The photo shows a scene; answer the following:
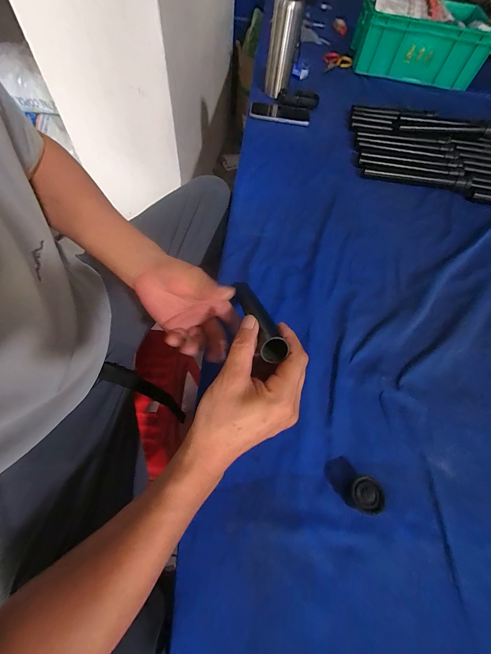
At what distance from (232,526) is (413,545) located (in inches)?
7.67

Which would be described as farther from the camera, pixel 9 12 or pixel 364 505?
pixel 9 12

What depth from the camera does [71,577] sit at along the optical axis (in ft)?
0.656

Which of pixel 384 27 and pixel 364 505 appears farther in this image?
pixel 384 27

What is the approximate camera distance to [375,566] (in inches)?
10.89

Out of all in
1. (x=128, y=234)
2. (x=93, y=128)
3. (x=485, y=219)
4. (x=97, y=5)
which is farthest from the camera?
(x=93, y=128)

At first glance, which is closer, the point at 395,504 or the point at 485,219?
the point at 395,504

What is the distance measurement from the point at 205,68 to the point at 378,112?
0.903 meters

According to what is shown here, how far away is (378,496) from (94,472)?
34.6 centimetres

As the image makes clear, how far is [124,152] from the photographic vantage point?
1.030m

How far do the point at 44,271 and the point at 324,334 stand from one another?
35.6 cm

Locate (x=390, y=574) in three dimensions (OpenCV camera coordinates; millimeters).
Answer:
(149, 254, 274)

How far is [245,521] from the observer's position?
28.6 cm

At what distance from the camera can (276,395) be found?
21.4 centimetres

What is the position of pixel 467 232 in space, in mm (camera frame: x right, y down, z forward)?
(448, -190, 539)

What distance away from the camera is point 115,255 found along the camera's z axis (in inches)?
12.81

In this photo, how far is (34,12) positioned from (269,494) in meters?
1.361

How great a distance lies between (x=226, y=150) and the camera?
1.754 meters

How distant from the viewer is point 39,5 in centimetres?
76.7

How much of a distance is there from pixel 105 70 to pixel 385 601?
4.538 feet

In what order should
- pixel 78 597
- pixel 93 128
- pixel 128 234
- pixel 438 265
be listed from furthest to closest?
pixel 93 128, pixel 438 265, pixel 128 234, pixel 78 597

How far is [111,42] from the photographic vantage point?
2.682ft

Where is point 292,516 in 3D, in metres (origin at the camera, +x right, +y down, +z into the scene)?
(0.050, 0.203, 0.287)
